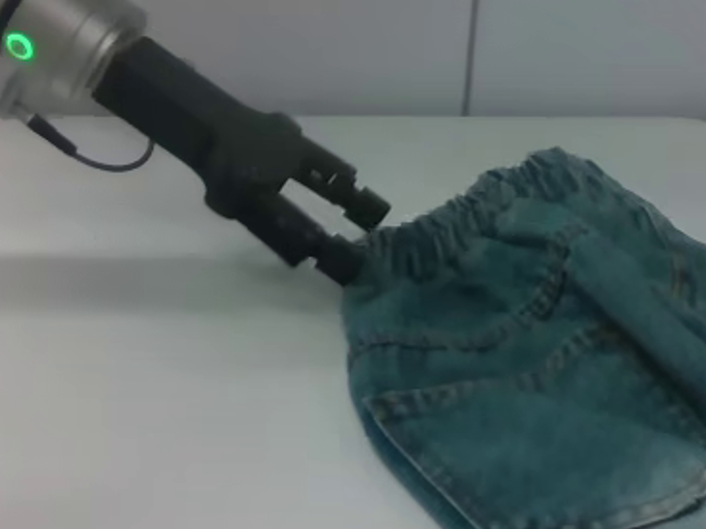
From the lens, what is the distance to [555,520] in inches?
15.19

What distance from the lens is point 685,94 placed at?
35.12 inches

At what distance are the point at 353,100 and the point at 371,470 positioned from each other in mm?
469

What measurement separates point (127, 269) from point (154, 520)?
0.692ft

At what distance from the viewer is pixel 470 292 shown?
0.534 metres

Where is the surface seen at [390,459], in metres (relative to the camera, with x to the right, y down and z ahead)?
(0.014, 0.073, 0.433)

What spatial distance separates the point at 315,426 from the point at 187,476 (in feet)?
0.187

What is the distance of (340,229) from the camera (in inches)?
25.51

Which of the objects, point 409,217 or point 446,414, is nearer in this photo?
point 446,414

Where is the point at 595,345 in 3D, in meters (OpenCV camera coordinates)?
(0.105, 0.035, 0.494)

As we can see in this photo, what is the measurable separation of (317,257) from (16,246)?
0.163 m

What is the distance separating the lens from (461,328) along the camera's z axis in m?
0.512

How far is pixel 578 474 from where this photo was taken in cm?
40.5

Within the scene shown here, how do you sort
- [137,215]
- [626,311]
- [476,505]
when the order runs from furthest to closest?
[137,215] → [626,311] → [476,505]

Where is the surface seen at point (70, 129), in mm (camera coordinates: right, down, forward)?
(-186, -89, 791)

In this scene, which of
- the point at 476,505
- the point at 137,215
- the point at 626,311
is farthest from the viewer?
the point at 137,215

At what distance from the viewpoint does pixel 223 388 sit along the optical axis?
48.7 cm

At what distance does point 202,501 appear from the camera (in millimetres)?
414

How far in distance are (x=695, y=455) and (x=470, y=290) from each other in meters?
0.160

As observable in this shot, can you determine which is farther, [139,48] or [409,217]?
[409,217]

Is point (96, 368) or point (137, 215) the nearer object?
point (96, 368)

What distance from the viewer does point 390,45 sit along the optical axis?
84.1 cm

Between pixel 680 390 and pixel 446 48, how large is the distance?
446 mm
